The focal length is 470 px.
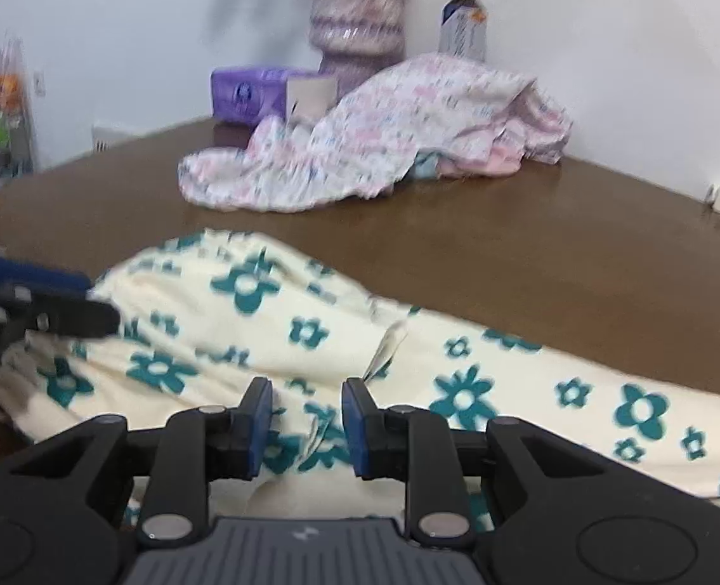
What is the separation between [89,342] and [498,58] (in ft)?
2.053

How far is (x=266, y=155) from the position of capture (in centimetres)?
37.1

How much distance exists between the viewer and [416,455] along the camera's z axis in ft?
0.258

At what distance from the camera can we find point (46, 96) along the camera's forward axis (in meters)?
1.232

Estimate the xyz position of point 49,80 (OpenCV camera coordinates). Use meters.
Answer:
(-0.984, -0.686, 1.180)

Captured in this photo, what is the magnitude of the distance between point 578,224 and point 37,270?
1.307 ft

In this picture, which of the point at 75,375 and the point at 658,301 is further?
the point at 658,301

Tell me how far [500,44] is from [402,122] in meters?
0.278

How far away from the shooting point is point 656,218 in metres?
0.429

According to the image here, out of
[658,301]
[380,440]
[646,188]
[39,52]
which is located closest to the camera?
[380,440]

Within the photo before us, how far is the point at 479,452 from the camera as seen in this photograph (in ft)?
0.290

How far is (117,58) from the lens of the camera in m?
0.978

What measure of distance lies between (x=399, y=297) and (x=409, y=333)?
4.9cm

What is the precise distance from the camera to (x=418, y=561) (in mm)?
51

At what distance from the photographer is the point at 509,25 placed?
559mm

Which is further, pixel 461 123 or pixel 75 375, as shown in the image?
pixel 461 123

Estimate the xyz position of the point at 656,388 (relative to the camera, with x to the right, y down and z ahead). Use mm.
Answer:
(135, 44, 182)

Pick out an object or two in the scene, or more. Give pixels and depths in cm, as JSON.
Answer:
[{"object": "crumpled pink floral garment", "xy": [372, 138], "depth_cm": 42.1}]
